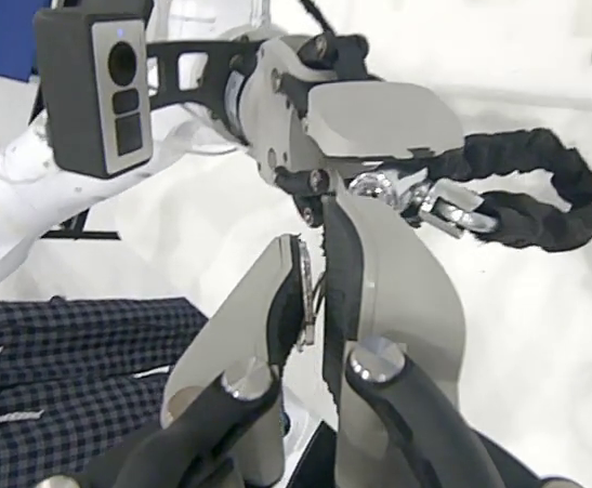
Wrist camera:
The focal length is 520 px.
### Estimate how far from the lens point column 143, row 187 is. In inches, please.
30.6 in

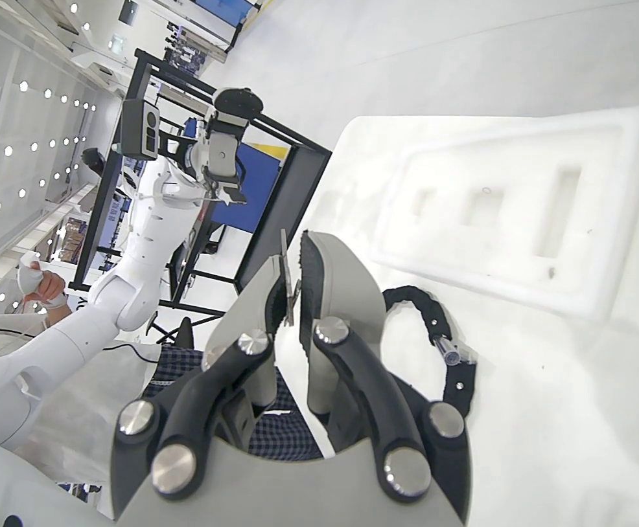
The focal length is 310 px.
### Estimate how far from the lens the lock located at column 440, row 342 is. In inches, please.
15.4 in

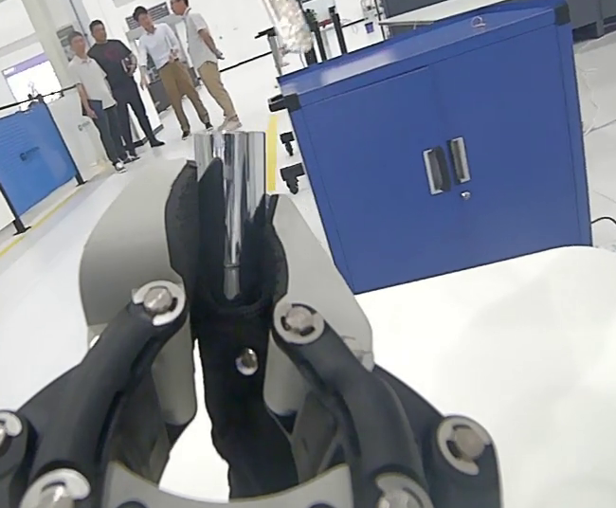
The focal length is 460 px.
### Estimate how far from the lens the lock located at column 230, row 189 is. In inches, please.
4.5 in

